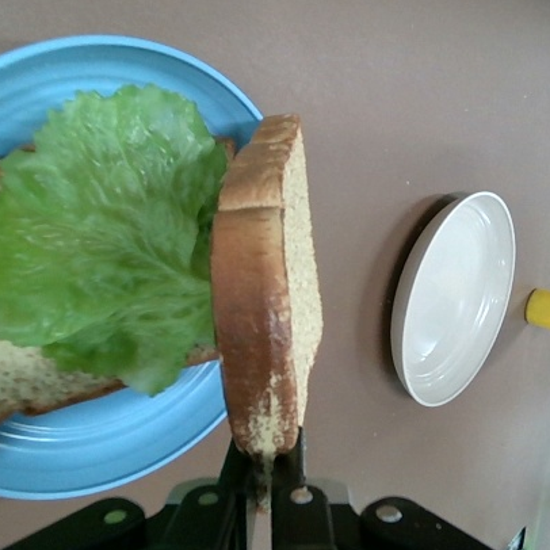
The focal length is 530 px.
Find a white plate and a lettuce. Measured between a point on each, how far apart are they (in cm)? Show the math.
White plate: pixel (459, 268), depth ≈ 50.3 cm
Lettuce: pixel (88, 264), depth ≈ 17.9 cm
Gap in the image plane ≈ 22.6 cm
Depth gap = 50.3 − 17.9 = 32.4 cm
Total distance = √(gap in the image plane² + depth gap²) = √(22.6² + 32.4²) = 39.5 cm
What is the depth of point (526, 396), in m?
0.77
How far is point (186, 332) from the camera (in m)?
0.19
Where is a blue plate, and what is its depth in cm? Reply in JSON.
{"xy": [83, 449], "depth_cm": 24.6}
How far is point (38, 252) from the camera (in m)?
0.18
